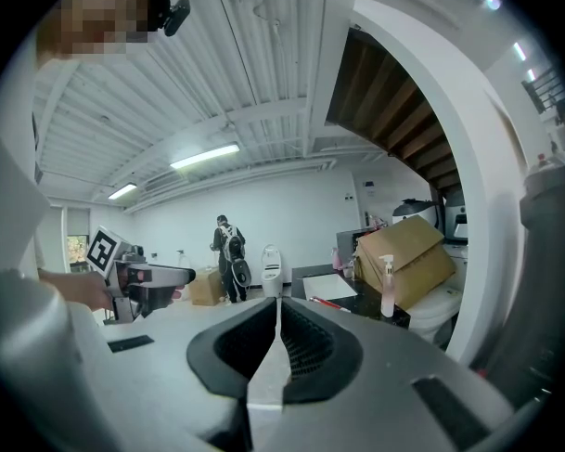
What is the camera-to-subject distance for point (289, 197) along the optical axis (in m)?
3.048

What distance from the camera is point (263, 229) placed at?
3.030 meters

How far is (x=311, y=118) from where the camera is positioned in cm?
156.1

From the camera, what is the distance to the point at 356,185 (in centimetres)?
304.3

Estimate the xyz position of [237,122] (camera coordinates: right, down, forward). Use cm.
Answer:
(-60.0, -138.5, 155.7)

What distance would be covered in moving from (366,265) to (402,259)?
0.223 meters

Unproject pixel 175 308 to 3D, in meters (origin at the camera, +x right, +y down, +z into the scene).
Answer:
(-2.012, 1.566, 2.019)

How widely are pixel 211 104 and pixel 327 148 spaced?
204.6cm

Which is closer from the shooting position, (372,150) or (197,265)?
(372,150)

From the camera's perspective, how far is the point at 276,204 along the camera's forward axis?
3046mm

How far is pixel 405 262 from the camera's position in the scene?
0.574 m

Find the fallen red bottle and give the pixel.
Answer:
[324,302]

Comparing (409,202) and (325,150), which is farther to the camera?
(325,150)

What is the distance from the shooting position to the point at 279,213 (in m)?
3.037

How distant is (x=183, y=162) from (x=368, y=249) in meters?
2.599

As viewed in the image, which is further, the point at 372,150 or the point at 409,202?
the point at 372,150

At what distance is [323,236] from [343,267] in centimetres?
213.6

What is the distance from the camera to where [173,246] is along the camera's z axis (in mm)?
3080
